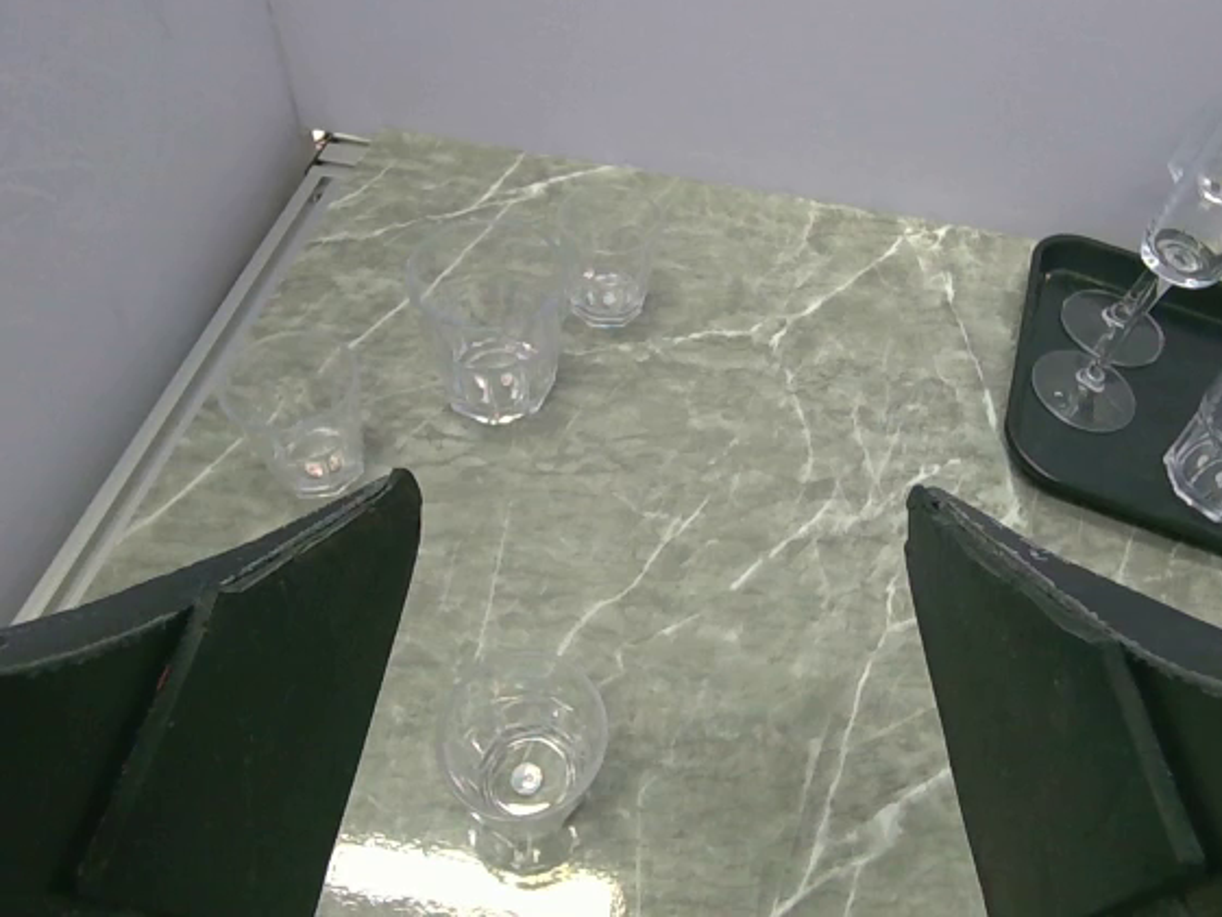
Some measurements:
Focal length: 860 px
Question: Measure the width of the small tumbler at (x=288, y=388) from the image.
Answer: 6.9 cm

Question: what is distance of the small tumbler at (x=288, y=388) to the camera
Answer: 48.9 cm

